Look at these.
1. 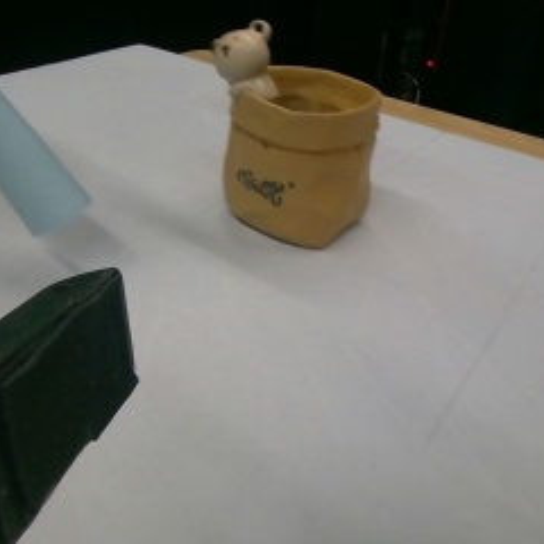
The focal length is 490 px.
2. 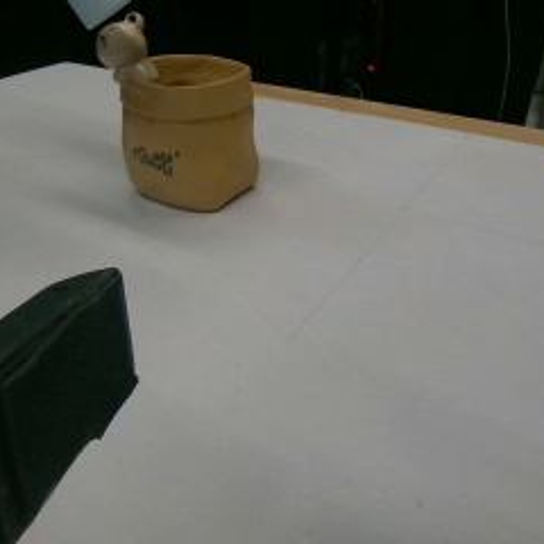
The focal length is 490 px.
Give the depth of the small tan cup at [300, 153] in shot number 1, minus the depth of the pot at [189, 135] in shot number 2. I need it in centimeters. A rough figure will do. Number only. -4
